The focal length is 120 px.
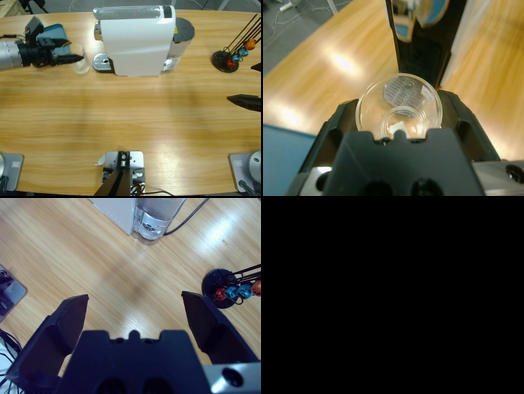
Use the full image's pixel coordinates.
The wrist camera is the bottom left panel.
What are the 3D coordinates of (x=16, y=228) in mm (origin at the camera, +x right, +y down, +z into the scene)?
(-296, -184, 290)

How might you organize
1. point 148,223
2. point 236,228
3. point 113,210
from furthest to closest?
1. point 236,228
2. point 113,210
3. point 148,223

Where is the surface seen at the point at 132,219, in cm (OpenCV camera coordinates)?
(-0.3, -17.8, 26.3)

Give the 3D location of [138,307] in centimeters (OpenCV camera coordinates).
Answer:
(1.3, 1.6, 31.0)

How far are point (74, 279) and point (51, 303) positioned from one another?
79 millimetres

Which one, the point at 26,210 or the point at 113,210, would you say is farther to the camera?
the point at 26,210

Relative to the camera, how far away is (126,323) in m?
0.30

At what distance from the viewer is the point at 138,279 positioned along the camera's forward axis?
1.035 feet

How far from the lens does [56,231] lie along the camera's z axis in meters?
0.30

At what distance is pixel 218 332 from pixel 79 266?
1.028 ft

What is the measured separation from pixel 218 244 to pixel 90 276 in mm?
367

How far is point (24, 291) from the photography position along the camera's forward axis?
0.28 m

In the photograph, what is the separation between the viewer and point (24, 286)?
0.28m

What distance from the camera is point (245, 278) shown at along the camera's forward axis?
245 mm

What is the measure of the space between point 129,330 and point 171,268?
0.652 ft

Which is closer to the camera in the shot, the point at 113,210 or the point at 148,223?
the point at 148,223

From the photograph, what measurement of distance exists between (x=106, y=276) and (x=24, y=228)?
0.24 m

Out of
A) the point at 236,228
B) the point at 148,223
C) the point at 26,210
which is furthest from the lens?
the point at 236,228

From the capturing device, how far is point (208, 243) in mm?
343

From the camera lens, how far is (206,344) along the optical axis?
0.269ft

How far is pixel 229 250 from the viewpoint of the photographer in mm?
349

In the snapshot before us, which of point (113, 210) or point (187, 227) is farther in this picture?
point (187, 227)
